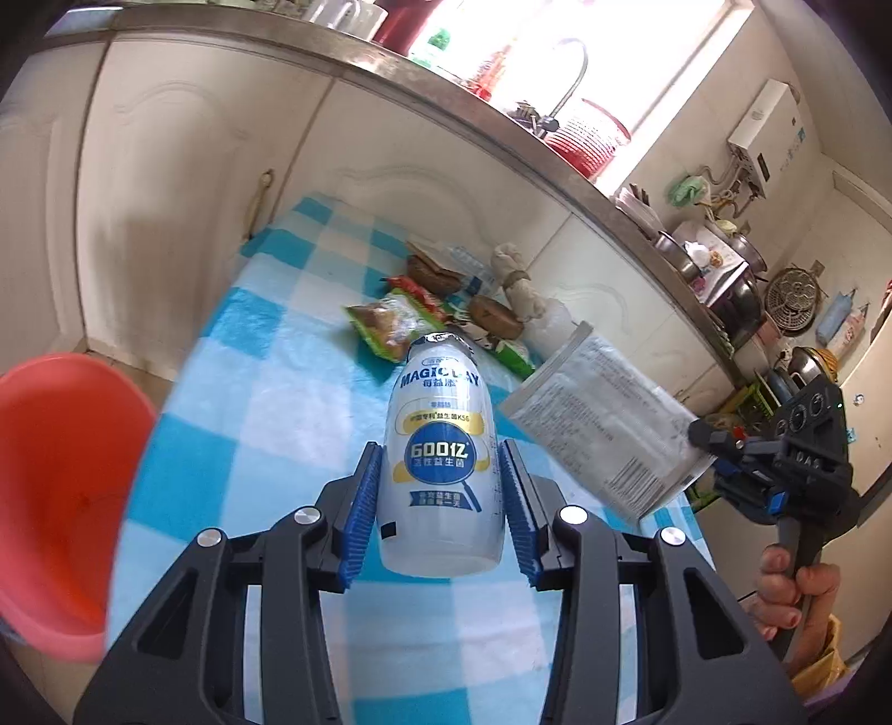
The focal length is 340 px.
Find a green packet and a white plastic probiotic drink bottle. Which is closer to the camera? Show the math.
Green packet: pixel (394, 320), depth ≈ 24.9 cm
White plastic probiotic drink bottle: pixel (441, 517), depth ≈ 8.9 cm
Comparison: 8.9 < 24.9
Closer: white plastic probiotic drink bottle
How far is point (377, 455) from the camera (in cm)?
10.8
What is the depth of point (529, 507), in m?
0.082
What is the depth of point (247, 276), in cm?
21.9
